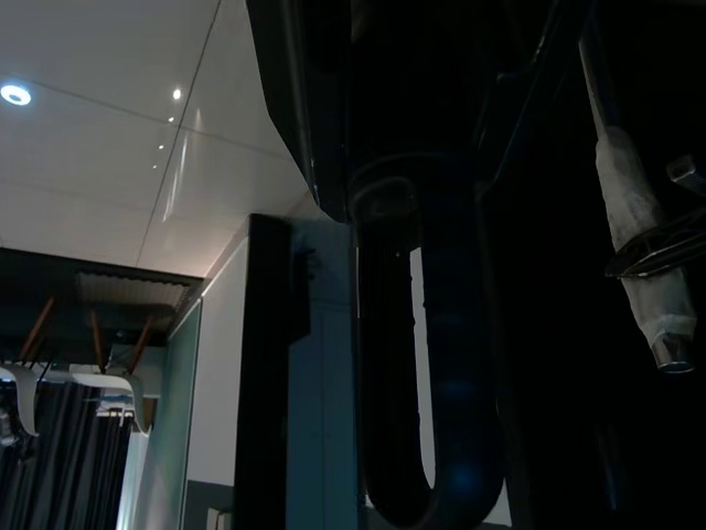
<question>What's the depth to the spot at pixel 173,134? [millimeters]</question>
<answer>The estimated depth of the spot at pixel 173,134 from the camera is 1183 mm.</answer>
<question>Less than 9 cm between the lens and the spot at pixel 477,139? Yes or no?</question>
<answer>yes</answer>
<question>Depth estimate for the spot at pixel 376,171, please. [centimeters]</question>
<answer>The camera is separated from the spot at pixel 376,171 by 7.0 cm.</answer>
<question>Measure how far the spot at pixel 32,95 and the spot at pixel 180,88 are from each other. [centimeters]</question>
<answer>The distance of the spot at pixel 32,95 from the spot at pixel 180,88 is about 35.7 cm.</answer>
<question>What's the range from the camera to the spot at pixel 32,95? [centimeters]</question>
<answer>The distance between the lens and the spot at pixel 32,95 is 103.9 cm.</answer>
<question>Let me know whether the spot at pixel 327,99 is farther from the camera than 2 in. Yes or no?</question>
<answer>yes</answer>
